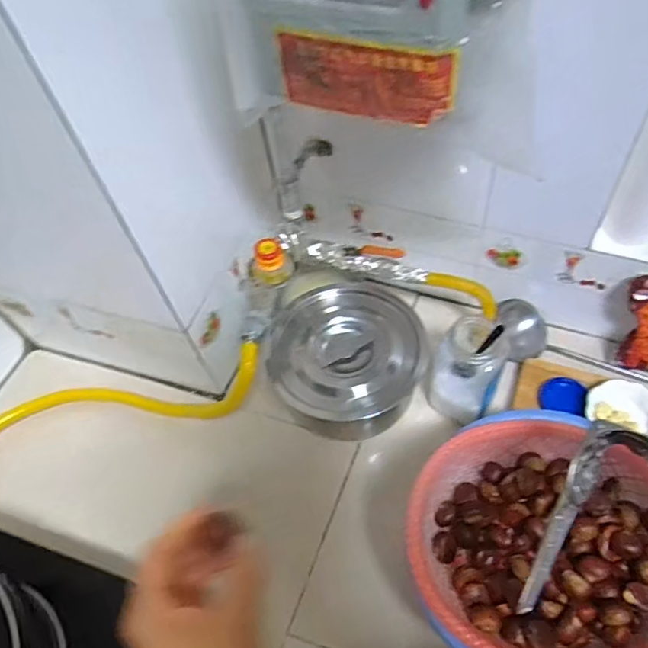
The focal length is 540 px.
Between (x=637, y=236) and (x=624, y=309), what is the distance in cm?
9.3

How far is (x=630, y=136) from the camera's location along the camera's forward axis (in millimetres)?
531

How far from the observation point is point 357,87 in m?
0.37

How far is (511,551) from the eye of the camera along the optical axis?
50.9 centimetres

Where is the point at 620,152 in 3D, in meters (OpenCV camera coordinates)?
(0.311, -0.177, 0.549)

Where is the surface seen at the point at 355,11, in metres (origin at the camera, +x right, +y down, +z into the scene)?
(0.021, -0.178, 0.333)

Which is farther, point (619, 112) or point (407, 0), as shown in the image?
point (619, 112)

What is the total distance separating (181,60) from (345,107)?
0.26 metres

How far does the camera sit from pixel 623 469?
522mm

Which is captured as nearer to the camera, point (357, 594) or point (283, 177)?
point (357, 594)

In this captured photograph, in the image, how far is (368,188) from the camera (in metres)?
0.74

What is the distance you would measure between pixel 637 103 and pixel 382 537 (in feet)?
1.79

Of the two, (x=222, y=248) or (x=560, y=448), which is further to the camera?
(x=222, y=248)

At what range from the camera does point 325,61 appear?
0.37 m

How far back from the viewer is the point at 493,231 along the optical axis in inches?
27.36

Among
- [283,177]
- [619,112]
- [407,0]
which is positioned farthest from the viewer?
[283,177]

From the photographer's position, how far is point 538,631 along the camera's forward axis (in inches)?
17.52

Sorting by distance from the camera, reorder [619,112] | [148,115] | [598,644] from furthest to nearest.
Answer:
[148,115] → [619,112] → [598,644]

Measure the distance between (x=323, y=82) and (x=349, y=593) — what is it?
1.703ft

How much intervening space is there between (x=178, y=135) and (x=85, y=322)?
0.914 feet

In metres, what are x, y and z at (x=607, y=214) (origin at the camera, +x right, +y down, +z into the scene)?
(0.338, -0.129, 0.619)

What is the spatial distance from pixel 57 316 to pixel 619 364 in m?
0.77

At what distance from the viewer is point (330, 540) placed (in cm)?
63.1
